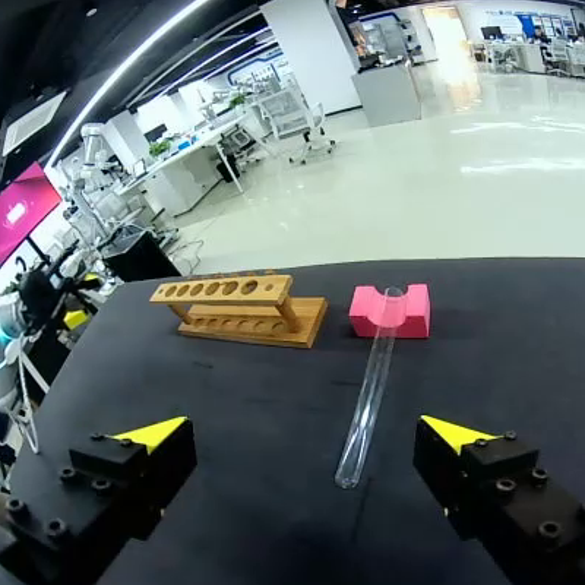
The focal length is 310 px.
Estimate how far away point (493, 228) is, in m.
1.524
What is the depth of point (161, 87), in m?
4.752
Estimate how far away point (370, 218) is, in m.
1.996
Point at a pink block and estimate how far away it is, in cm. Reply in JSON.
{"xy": [410, 318], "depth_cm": 28.9}
